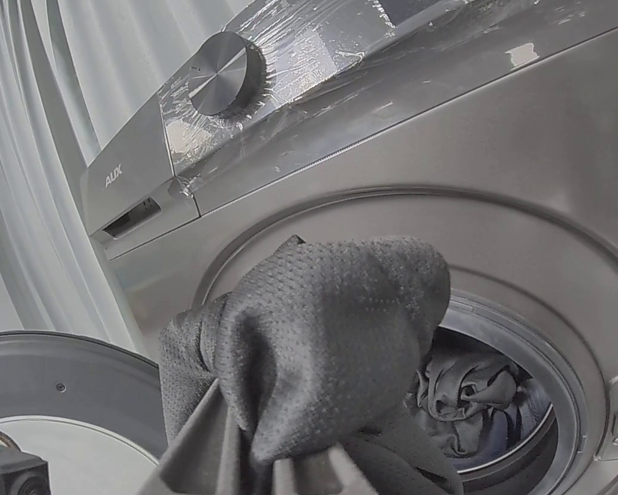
Check which of point (53,305) and point (118,83) is farther from the camera.
Answer:
point (53,305)
How far does point (159,53) lie from the point of view of this shot in mm?
Answer:
824
what is distance of point (105,221) to the camera
(in mm)
Answer:
307
farther from camera: point (53,29) than point (322,6)? Return a boolean.
Answer:
true
Find the distance between point (306,293) and the camera. (in mm)
Answer:
59
